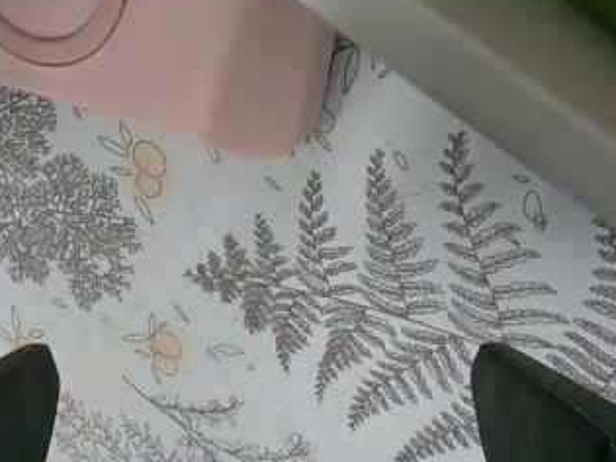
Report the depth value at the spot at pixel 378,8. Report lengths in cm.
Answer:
8.9 cm
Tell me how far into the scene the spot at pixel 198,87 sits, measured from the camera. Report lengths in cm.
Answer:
18.3 cm
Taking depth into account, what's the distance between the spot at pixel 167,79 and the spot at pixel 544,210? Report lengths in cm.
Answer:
9.3 cm
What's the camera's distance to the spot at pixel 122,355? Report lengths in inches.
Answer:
9.6 in
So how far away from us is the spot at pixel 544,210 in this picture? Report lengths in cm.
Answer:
17.5 cm
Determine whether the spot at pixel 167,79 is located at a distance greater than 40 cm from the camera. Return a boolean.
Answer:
false
